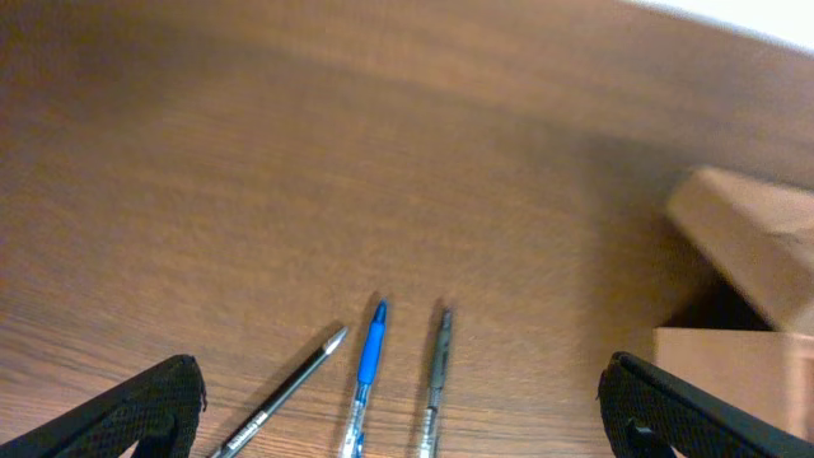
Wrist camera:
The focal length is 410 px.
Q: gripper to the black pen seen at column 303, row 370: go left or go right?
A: left
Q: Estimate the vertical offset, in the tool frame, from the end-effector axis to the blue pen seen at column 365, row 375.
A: down: 13.8 cm
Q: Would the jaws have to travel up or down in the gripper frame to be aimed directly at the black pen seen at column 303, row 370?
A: down
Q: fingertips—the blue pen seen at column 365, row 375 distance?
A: 19.5 cm
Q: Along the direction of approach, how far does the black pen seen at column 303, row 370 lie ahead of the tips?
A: 13.5 cm
